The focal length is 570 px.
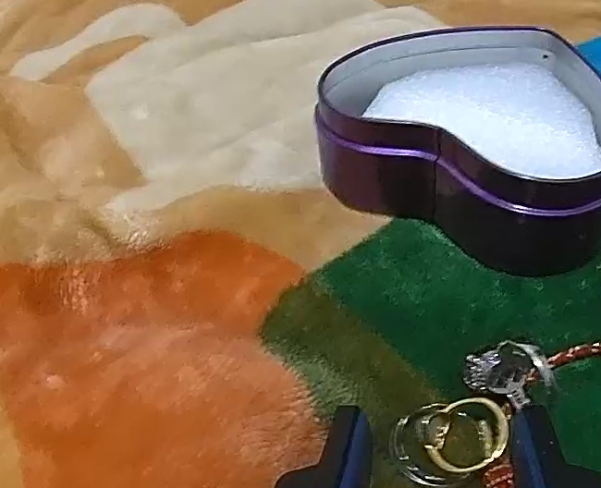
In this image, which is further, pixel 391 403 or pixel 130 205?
pixel 130 205

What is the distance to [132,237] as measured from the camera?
17.1cm

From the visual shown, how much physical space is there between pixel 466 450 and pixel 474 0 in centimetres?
25.3

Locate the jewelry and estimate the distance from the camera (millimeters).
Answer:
[591, 387], 126 millimeters

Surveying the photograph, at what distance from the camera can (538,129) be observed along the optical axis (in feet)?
0.552

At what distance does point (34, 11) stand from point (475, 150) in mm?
272

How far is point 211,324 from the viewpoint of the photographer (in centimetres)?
14.7

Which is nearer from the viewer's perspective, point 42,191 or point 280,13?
point 42,191

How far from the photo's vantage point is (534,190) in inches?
5.38

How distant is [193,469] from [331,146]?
0.108m

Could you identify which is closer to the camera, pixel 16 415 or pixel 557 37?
pixel 16 415

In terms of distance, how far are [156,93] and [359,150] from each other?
111 millimetres

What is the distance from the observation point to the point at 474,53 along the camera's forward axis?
0.663 ft

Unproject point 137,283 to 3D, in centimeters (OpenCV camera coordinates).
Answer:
(-4.8, 1.1, 16.1)

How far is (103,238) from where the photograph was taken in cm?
16.8

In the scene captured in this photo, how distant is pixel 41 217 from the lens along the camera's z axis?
0.524ft

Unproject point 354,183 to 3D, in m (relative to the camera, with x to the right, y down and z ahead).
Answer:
(0.017, -0.019, 0.178)

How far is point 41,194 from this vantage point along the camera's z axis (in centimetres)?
19.0
